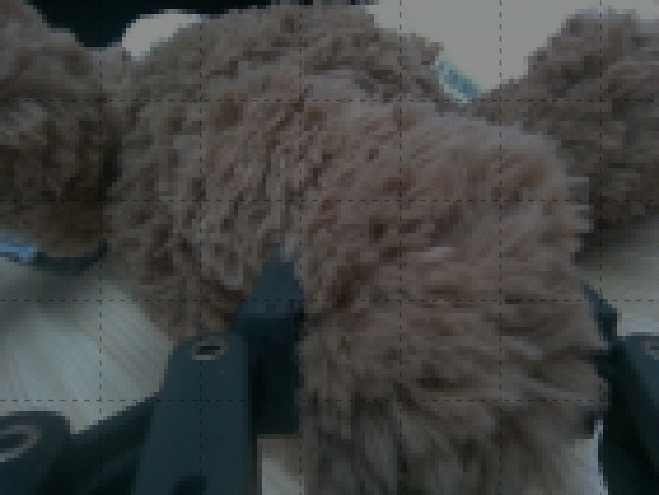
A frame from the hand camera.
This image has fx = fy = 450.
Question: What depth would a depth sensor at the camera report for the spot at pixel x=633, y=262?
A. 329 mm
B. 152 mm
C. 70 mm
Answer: B

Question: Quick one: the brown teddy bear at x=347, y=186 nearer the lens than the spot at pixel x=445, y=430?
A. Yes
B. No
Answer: B

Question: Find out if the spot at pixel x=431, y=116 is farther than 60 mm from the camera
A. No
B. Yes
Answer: B

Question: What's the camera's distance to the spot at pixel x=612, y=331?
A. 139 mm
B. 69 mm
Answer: B

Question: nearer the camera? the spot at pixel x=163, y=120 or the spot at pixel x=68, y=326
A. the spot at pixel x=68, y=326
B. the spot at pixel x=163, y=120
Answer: B

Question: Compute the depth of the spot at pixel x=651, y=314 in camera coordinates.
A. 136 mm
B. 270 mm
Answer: A

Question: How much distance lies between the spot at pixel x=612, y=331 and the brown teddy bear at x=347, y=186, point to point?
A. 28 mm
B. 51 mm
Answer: B

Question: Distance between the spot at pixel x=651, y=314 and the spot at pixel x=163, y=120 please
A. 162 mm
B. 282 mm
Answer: A

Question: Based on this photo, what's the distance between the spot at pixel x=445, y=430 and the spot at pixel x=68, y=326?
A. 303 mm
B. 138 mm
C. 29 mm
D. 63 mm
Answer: A

